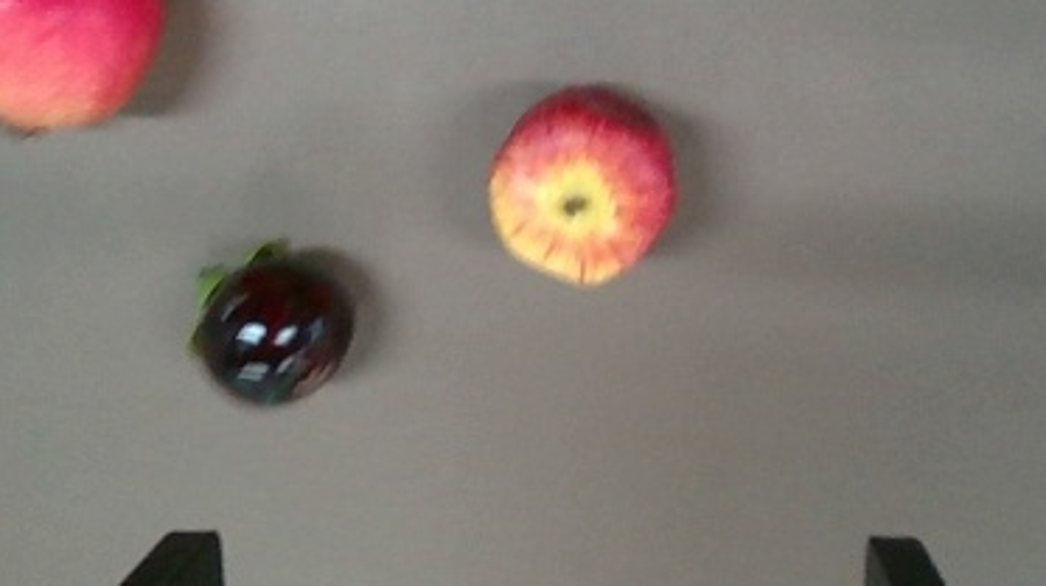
Give a pixel on any small round red-and-yellow apple, and its distance along the optical axis in mm. (x=581, y=186), 380 mm
Is there a small dark cherry-like fruit in this image? yes
